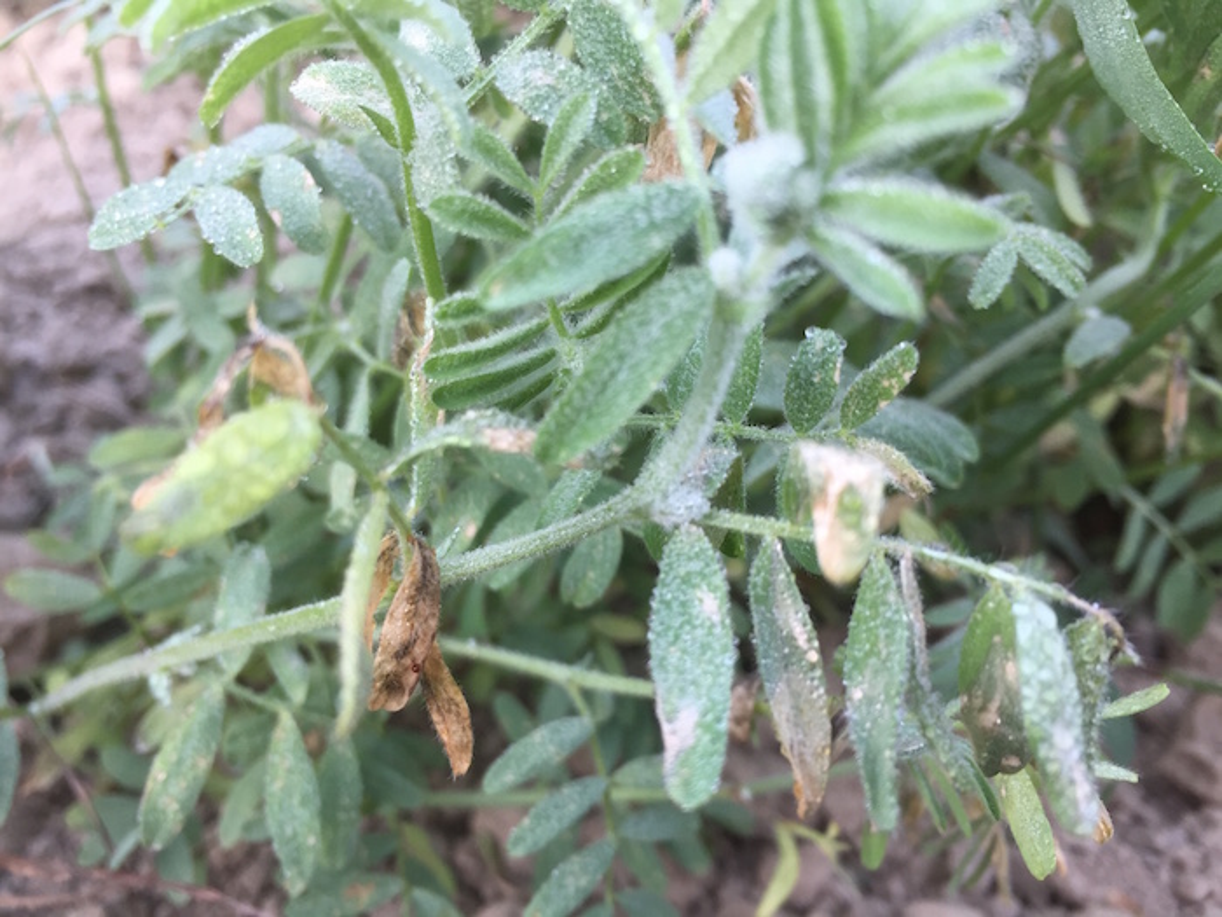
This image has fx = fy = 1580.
- the green leaf seen at (692,666) depth: 0.11 meters
- true length of the green leaf seen at (692,666): 0.02 meters
- lens-to-brown dried pod seen at (407,631) distance: 0.11 meters
